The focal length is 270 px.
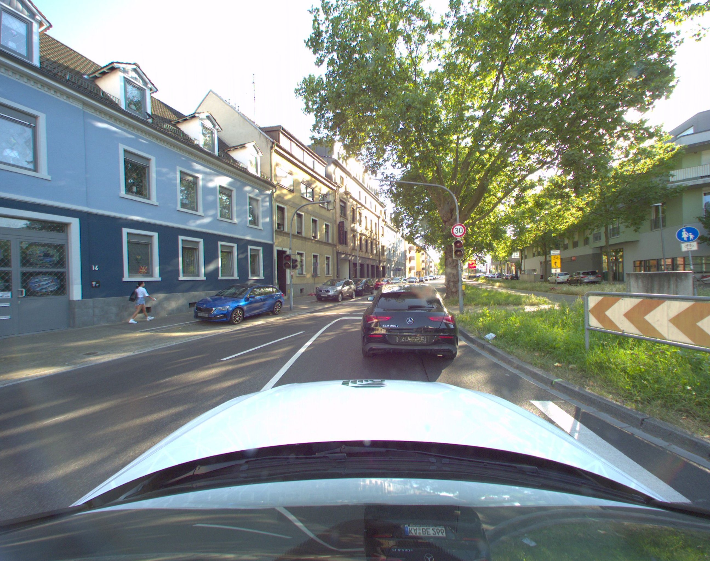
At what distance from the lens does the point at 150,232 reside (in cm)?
1158

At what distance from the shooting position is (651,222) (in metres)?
25.9

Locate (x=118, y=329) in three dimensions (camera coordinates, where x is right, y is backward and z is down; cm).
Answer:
(-820, -904, 170)

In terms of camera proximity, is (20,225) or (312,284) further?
(312,284)

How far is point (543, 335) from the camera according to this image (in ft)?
17.3

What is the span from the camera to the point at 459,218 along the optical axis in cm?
1579

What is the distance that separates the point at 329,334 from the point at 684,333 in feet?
21.3

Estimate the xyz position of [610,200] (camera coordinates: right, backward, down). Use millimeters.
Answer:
(20217, -21431, -6225)

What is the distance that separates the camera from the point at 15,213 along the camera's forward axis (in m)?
8.02

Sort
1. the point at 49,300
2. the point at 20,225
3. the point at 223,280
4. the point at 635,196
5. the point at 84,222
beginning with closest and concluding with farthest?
the point at 20,225, the point at 49,300, the point at 84,222, the point at 223,280, the point at 635,196

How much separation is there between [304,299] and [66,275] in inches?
485

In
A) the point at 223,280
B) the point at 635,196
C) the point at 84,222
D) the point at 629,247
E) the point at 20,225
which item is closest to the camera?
the point at 20,225

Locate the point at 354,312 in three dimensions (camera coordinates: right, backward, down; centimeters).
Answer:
(-25, -1234, 154)

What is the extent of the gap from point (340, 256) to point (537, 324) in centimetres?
2466

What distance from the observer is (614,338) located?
182 inches

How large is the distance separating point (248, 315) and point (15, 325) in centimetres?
658

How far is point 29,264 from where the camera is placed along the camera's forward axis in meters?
8.45

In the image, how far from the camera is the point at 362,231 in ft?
123

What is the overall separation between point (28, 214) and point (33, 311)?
2.99 metres

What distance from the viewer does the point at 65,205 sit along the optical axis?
9024 millimetres

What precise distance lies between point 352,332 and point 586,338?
518cm

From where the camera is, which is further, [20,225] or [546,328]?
[20,225]

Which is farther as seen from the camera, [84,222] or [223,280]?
[223,280]
